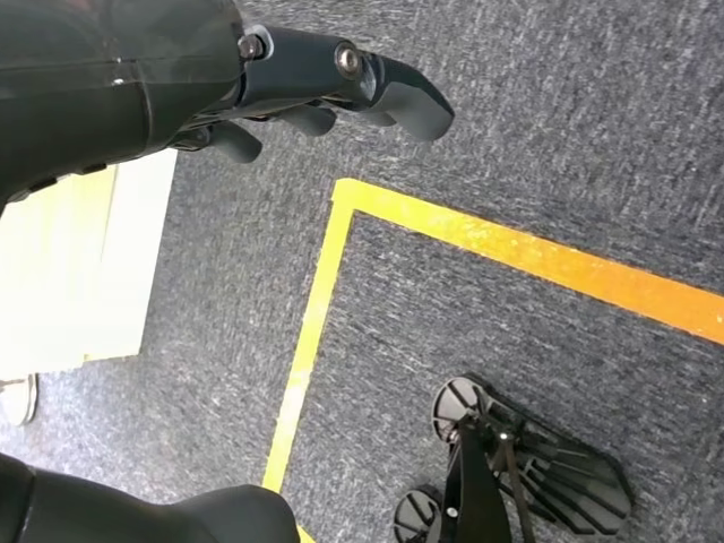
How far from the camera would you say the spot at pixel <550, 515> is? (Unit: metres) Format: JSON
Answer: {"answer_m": 0.641}
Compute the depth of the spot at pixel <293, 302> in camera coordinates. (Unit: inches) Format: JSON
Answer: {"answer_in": 36.9}
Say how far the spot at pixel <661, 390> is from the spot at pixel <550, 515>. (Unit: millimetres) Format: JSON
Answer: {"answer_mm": 210}
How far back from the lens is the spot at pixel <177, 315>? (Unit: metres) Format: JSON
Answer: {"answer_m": 1.175}
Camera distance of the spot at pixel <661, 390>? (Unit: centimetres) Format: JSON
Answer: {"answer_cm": 59.1}
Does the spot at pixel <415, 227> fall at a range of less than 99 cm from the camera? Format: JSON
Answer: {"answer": true}
